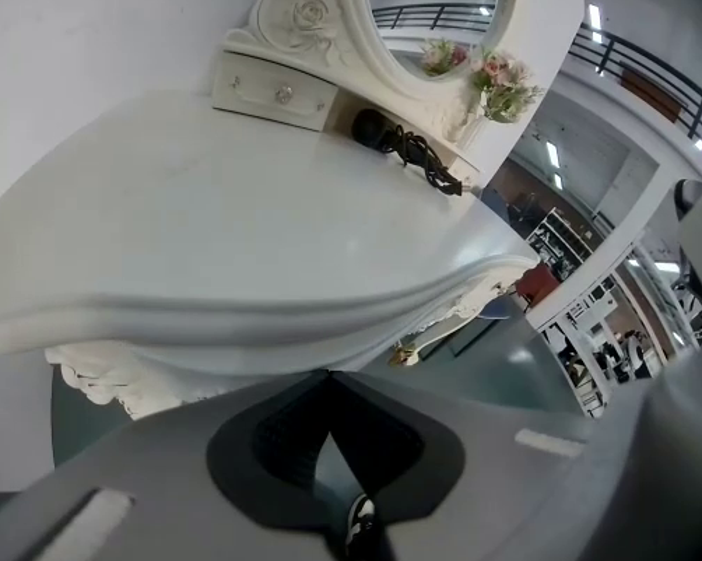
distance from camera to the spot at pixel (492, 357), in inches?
55.2in
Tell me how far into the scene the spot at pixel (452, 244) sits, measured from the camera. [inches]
7.5in
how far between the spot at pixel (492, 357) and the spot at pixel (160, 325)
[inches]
72.3in
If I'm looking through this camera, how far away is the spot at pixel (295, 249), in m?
0.091m
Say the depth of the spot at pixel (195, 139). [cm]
12.3cm
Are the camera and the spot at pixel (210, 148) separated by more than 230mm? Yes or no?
No
